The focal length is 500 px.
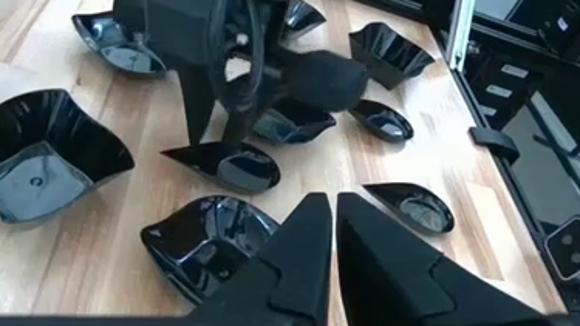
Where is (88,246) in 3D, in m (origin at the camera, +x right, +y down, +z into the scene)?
(-0.123, 0.051, 0.309)

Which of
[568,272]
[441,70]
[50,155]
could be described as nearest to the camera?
[50,155]

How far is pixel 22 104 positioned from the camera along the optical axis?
321mm

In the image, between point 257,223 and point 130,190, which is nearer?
point 257,223

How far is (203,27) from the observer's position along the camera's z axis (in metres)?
0.269

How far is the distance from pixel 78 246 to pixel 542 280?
1.225ft

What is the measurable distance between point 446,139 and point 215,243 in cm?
32.4

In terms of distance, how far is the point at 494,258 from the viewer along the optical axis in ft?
1.428

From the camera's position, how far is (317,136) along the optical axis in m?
0.444

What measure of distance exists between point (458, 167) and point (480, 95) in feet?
1.196

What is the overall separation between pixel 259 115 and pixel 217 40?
9.8 cm

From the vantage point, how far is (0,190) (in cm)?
31.1

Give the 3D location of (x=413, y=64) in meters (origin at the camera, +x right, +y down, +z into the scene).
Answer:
(0.142, -0.114, 0.570)

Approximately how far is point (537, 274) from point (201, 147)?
0.309 metres

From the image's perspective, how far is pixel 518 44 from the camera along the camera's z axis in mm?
766

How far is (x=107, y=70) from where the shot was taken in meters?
0.426

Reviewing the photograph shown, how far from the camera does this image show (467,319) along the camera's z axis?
5.8 cm

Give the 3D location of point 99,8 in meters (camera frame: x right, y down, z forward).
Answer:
(-0.188, -0.152, 0.483)

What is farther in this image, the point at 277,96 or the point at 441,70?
the point at 441,70

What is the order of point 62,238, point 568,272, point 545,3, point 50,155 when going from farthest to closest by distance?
point 545,3 → point 568,272 → point 50,155 → point 62,238

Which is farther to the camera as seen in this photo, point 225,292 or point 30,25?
point 30,25

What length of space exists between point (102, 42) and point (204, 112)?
0.394ft

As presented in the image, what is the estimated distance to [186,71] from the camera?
0.362 metres
